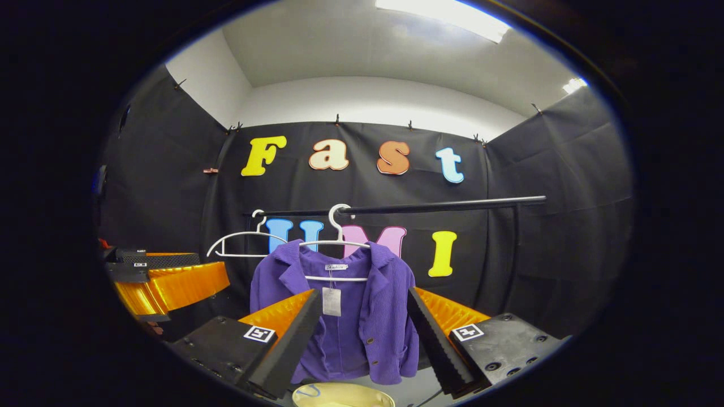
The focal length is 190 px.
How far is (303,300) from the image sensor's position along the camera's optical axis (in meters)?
0.124

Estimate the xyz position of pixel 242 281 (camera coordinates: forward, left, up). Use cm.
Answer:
(78.4, 69.2, -47.3)

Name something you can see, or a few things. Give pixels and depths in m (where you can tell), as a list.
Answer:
- black rail (447,204): 0.276 m
- white hanger (334,245)
- pale yellow hamper (342,394)
- purple corduroy jacket (351,316): 0.367 m

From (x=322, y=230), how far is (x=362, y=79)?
196.3cm

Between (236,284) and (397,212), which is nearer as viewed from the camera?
(397,212)

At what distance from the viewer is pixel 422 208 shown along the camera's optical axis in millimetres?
299

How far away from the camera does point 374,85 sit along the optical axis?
5.150 feet

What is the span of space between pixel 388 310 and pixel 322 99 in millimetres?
1921

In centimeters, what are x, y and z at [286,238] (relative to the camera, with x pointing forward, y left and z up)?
(86.2, 39.9, -17.8)

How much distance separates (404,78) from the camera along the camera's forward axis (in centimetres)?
165.3

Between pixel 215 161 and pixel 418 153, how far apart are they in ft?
4.384

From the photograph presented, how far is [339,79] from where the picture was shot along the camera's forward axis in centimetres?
156.8

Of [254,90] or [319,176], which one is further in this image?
[254,90]

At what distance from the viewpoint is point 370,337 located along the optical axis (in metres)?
0.339

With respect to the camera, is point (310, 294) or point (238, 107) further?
point (238, 107)

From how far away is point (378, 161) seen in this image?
1.004m

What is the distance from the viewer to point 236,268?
31.03 inches

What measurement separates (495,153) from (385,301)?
1.329 meters
